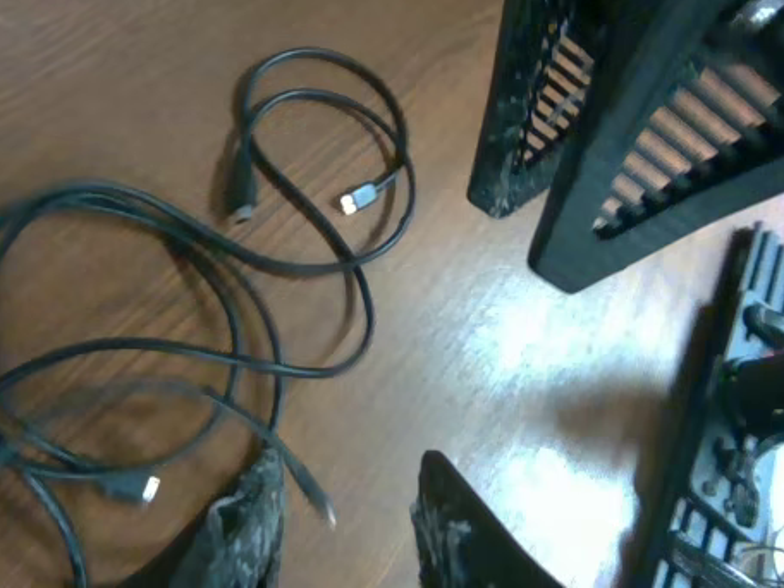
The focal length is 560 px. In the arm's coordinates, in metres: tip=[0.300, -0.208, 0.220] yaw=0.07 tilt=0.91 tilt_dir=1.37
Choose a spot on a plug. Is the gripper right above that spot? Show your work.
Plug: at (129, 487)
Going straight down, the gripper lands at: (216, 505)
Offset right in the picture ≈ -0.046 m
Offset up in the picture ≈ 0.008 m
Picture right, in the arm's axes = (cos(yaw), sin(yaw)) = (cos(0.07), sin(0.07)) = (0.998, 0.070)
Picture up, in the arm's axes = (-sin(yaw), cos(yaw)) = (-0.070, 0.998)
Move = offset right * picture right + offset up * picture up = -0.046 * (0.998, 0.070) + 0.008 * (-0.070, 0.998) = (-0.046, 0.005) m
Goal = tip + move = (0.300, -0.208) + (-0.046, 0.005) = (0.254, -0.203) m
Length of the move = sqrt((-0.046)^2 + 0.005^2) = 0.046 m
Lined up (within 0.02 m)? 0.046 >= 0.02, so no
